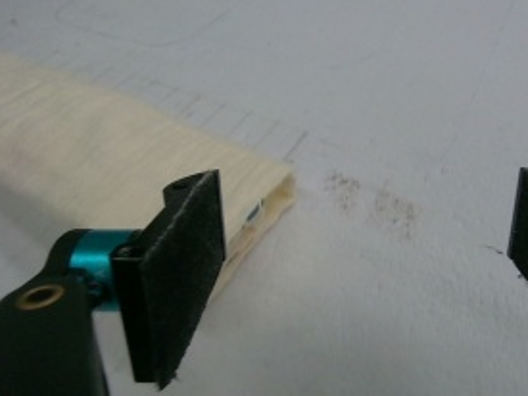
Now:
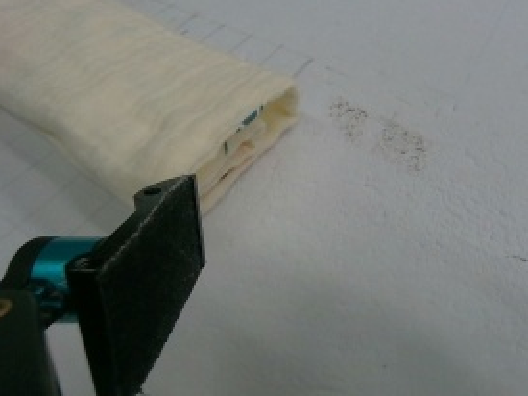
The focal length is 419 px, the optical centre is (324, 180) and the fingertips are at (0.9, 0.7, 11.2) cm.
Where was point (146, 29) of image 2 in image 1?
[157, 125]
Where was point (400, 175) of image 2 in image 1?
[392, 245]
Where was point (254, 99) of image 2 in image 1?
[255, 194]
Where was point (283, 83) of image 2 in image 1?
[281, 172]
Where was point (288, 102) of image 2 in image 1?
[287, 186]
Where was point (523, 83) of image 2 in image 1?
[507, 139]
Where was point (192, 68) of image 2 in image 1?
[200, 163]
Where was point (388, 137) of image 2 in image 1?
[380, 206]
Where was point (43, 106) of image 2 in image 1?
[71, 211]
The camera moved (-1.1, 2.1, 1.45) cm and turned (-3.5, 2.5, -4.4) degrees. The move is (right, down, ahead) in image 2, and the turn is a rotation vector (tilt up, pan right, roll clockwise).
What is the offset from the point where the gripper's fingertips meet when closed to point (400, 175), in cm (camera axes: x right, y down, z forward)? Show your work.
Match in image 1: (392, 245)
Lens distortion: small
With the camera's turn undone = (392, 245) rotated by (3.5, -2.5, 4.4) degrees = (369, 223)
Parallax in y = 223 - 175 = 48 px
Pixels from centre = 223 - 180 = 43 px
Depth = (focal length * move down - pixels from centre * move ahead) / parallax = (419 * 2.1 - 43 * 1.45) / 48 = (879.9 - 62.35) / 48 = 817.55 / 48 = 17.0 cm
Right of the camera = (x - centre x) * depth / focal length = (400 - 324) * 17.0 / 419 = 3.1 cm
Down from the camera = (y - centre y) * depth / focal length = (175 - 180) * 17.0 / 419 = -0.2 cm
From the fingertips = (right, down, depth) - fingertips = (3.1, -0.2, 17.0) - (0.9, 0.7, 11.2) = (2.2, -0.9, 5.8) cm
Between the fingers? no
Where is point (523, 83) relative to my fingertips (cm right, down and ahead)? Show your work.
Match in image 1: (507, 139)
Lens distortion: small
With the camera's turn undone = (507, 139) rotated by (3.5, -2.5, 4.4) degrees = (490, 127)
Parallax in y = 127 - 83 = 44 px
Pixels from centre = 127 - 180 = -53 px
Depth = (focal length * move down - pixels from centre * move ahead) / parallax = (419 * 2.1 - (-53) * 1.45) / 44 = (879.9 - (-76.85)) / 44 = 956.75 / 44 = 21.7 cm
Right of the camera = (x - centre x) * depth / focal length = (523 - 324) * 21.7 / 419 = 10.3 cm
Down from the camera = (y - centre y) * depth / focal length = (83 - 180) * 21.7 / 419 = -5.0 cm
From the fingertips = (right, down, depth) - fingertips = (10.3, -5.0, 21.7) - (0.9, 0.7, 11.2) = (9.4, -5.7, 10.5) cm
Between the fingers? no
